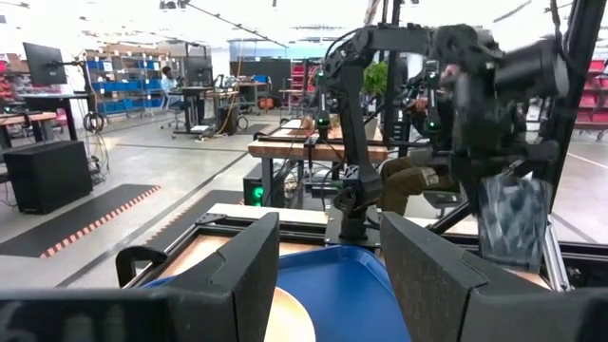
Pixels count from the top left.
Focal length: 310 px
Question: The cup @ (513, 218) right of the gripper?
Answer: yes

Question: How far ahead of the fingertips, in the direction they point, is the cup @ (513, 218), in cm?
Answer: 25.8

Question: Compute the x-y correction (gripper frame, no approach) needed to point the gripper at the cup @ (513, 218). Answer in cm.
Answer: right 25.9, down 13.6

